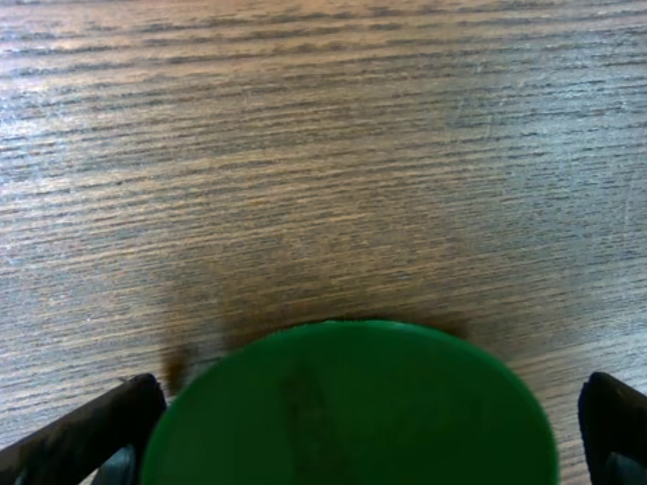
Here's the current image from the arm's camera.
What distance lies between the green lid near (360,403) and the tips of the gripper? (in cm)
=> 0.4 centimetres
